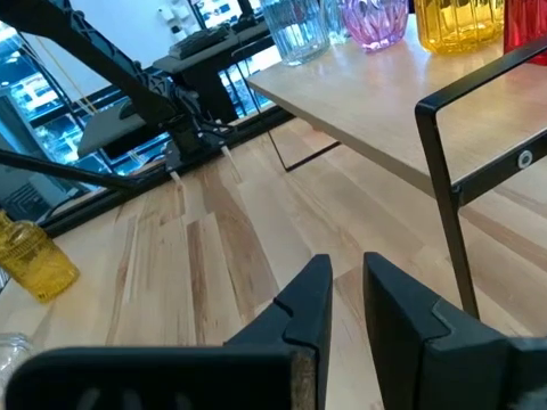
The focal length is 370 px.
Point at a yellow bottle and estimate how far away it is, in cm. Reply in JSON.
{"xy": [22, 249], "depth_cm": 47.0}
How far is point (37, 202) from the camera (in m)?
1.634
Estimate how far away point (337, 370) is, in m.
0.259
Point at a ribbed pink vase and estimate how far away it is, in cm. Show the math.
Position in the image: (376, 17)
Edge pixels: (345, 26), (405, 26)
Apparent span = 405 - 345 = 60 px
Actual span: about 5.5 cm
Depth = focal length * actual span / apparent span = 370 * 5.5 / 60 = 33.9 cm
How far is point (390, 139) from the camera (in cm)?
19.0
